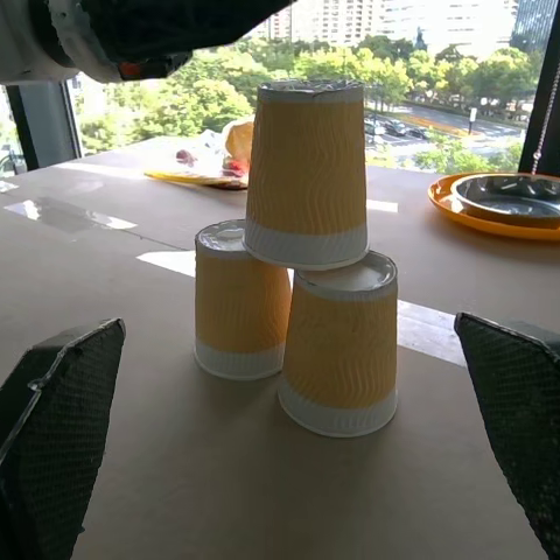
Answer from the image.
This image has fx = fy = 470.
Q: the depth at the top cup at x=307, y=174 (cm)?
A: ~21.1 cm
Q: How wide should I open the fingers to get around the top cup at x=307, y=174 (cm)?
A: ~5.4 cm
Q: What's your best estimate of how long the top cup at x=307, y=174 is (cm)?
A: ~8.7 cm
